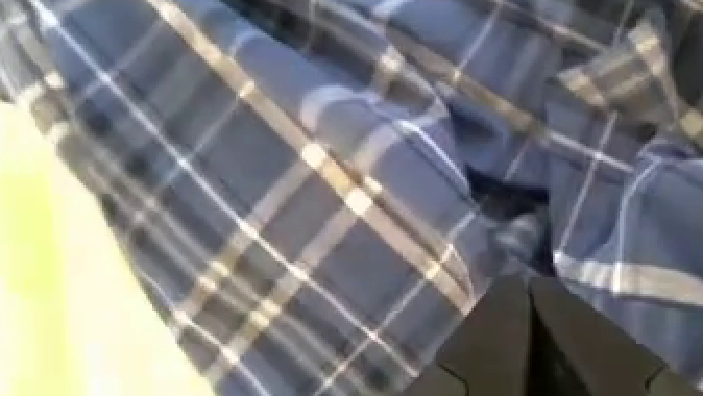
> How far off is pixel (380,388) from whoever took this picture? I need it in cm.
19.2 cm
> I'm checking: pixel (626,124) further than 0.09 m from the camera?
yes
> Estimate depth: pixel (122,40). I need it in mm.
205 mm
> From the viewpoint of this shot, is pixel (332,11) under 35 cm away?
yes
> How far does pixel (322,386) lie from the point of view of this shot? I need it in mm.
197 mm
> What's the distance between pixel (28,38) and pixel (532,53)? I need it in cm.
18.1 cm
